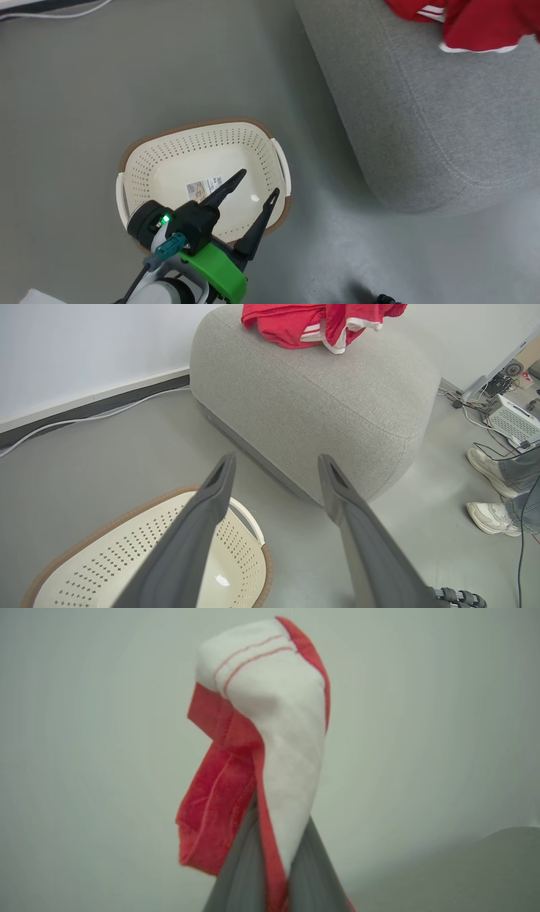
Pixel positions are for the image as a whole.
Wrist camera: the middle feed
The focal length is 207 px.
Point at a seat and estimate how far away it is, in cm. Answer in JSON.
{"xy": [320, 405], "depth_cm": 33.5}
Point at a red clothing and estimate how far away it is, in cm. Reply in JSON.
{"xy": [312, 323], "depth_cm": 34.2}
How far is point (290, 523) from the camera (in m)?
0.483
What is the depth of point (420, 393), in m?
0.384
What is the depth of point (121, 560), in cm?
31.7
